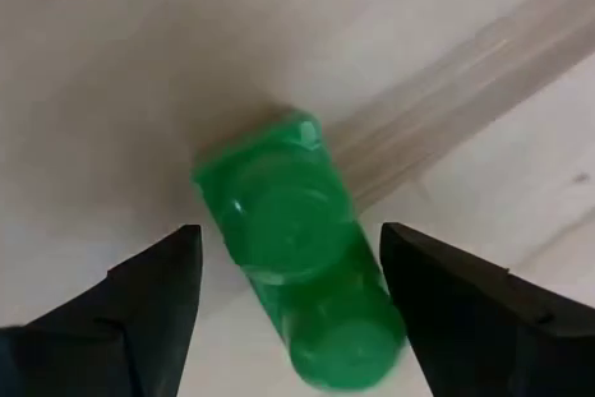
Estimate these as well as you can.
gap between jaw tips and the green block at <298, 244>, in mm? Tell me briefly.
Measured at the fingertips, my distance to the green block at <298, 244> is 21 millimeters.
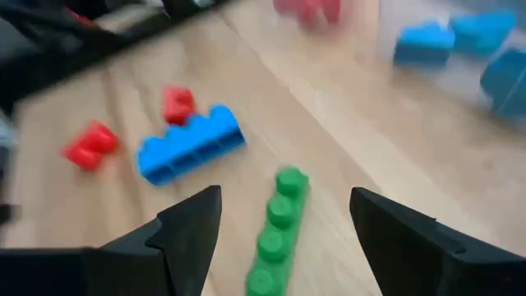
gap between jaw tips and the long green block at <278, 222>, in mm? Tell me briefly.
Measured at the fingertips, my distance to the long green block at <278, 222> is 146 millimeters.
